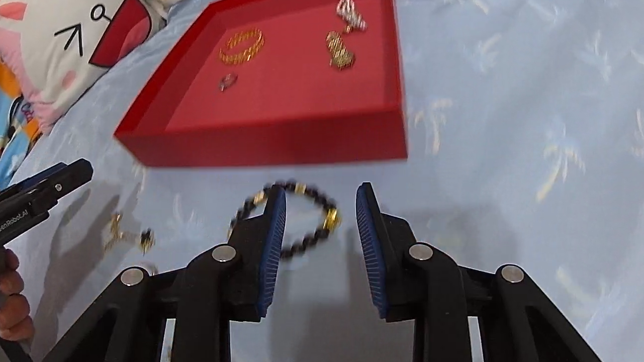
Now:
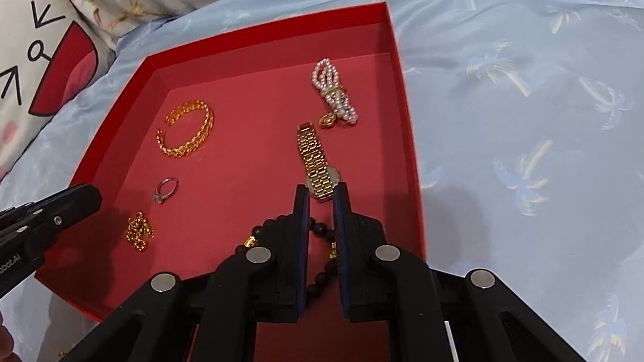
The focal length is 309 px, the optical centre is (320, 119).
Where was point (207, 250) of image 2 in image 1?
[260, 107]
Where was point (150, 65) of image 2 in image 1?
[211, 10]
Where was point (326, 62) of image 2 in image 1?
out of view
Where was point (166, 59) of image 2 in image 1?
[225, 5]
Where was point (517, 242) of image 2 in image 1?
[475, 84]
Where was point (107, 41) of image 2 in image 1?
[159, 10]
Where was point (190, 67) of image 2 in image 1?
[245, 9]
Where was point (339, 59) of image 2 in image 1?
out of view
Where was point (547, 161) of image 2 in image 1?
[498, 43]
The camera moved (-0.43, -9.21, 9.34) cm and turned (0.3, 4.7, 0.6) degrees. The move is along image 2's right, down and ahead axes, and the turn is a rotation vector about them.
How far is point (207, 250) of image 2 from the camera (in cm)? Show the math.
Same point in image 1: (260, 107)
Lens distortion: too large to triangulate
Estimated depth: about 17.4 cm
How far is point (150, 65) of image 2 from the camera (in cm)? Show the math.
Same point in image 1: (211, 10)
Lens distortion: too large to triangulate
Estimated depth: about 28.3 cm
